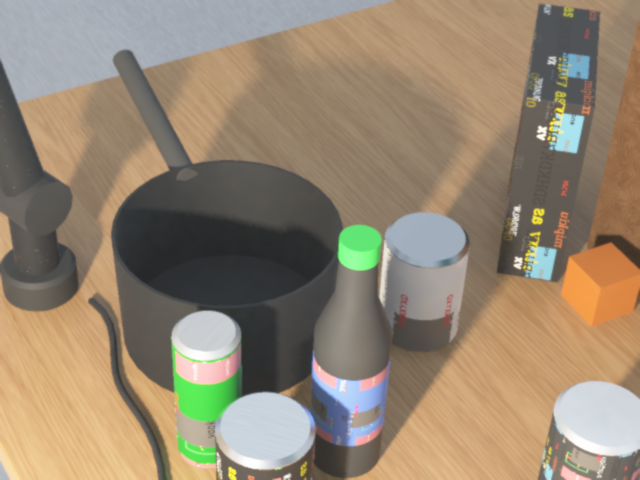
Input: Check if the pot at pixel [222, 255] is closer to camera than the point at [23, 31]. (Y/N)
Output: Y
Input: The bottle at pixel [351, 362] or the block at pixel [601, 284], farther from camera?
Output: the block
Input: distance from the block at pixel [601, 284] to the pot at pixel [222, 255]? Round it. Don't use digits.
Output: thirty-six centimetres
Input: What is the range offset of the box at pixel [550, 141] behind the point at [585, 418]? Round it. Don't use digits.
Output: eighteen centimetres
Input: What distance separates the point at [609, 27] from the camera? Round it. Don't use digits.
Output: one hundred sixty centimetres
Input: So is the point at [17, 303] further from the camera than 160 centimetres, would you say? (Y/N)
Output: N
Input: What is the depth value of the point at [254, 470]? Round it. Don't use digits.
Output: ninety centimetres
